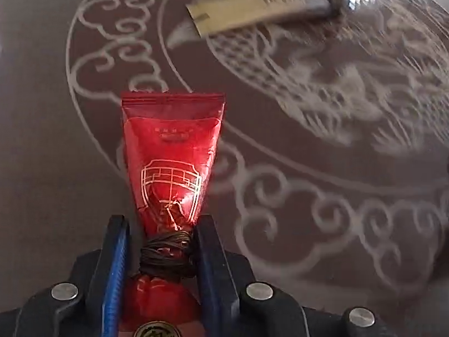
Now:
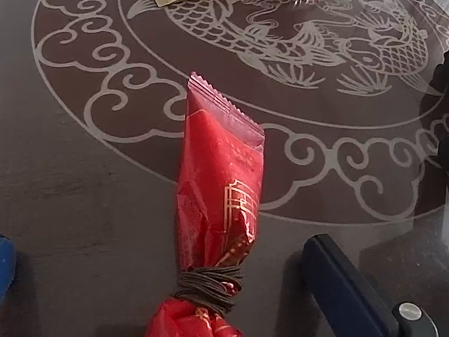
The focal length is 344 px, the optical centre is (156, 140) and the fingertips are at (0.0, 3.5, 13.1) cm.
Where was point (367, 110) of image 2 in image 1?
[398, 171]
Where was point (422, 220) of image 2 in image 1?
[432, 289]
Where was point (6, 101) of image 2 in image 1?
[37, 131]
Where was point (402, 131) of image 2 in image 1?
[428, 194]
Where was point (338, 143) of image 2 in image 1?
[365, 206]
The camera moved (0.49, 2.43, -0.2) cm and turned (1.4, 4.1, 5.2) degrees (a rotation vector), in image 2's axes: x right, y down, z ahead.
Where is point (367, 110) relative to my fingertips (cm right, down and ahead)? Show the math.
Match in image 1: (398, 171)
Lens distortion: too large to triangulate
Estimated depth: about 15.4 cm
Right of the camera: about 11.0 cm
Down from the camera: about -1.6 cm
Offset = (right, down, depth) - fingertips = (11.0, -1.6, 15.4) - (0.0, 3.5, 13.1) = (11.0, -5.1, 2.3) cm
Is that point where the fingertips would close? no
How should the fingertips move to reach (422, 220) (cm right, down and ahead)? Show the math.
Match in image 1: (432, 289)
Lens distortion: too large to triangulate
Estimated depth: about 11.8 cm
Right of the camera: about 12.0 cm
Down from the camera: about 3.6 cm
Offset = (right, down, depth) - fingertips = (12.0, 3.6, 11.8) - (0.0, 3.5, 13.1) = (12.0, 0.1, -1.3) cm
Is that point where the fingertips would close? no
